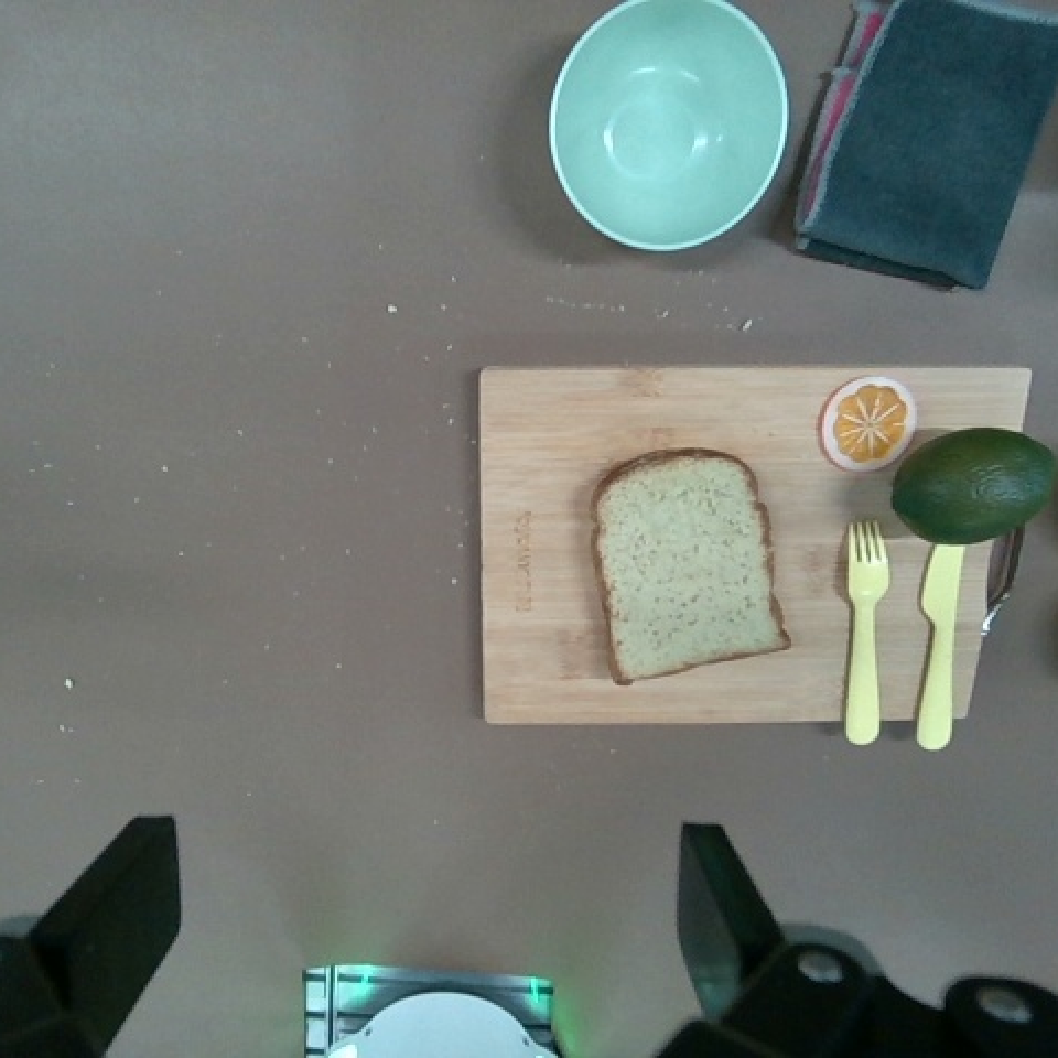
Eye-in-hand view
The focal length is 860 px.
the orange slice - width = 5.8 cm
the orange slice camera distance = 50.7 cm
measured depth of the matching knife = 55.1 cm
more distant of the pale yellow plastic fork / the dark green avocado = the pale yellow plastic fork
